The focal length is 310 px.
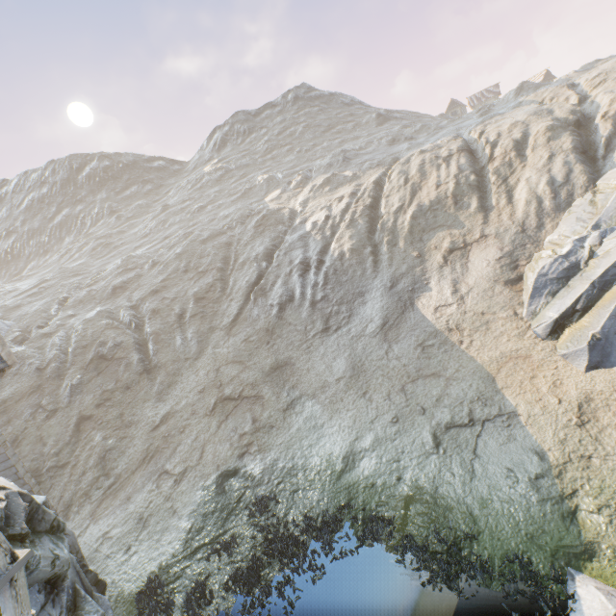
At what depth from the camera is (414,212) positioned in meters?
26.4

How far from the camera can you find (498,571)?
8266 millimetres

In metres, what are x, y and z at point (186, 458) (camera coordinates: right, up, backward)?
(-6.56, -8.12, -16.59)

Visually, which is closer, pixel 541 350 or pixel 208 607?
pixel 208 607

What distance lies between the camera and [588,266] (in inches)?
573

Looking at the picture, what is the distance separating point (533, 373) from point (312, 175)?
4731 centimetres

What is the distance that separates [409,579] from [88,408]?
22478 millimetres

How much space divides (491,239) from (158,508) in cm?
2476

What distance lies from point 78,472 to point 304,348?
15259 millimetres

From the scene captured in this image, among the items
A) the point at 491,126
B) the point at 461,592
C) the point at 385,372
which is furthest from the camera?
the point at 491,126

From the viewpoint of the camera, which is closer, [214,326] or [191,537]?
[191,537]

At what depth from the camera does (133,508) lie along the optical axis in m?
15.1

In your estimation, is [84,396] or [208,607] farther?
[84,396]

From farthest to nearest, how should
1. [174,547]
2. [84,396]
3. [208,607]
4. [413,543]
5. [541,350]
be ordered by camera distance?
[84,396] → [541,350] → [174,547] → [208,607] → [413,543]

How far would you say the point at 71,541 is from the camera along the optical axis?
41.3 feet

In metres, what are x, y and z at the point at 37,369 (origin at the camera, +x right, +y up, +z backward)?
(-22.05, -4.97, -25.06)

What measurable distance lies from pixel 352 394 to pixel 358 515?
6210mm

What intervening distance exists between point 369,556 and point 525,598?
4.14 meters

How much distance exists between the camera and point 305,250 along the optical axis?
99.1ft

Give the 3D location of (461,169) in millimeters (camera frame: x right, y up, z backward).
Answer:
(13707, 12332, -27500)

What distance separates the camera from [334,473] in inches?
516

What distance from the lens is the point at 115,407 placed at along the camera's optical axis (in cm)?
2158

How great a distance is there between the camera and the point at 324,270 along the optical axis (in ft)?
85.0
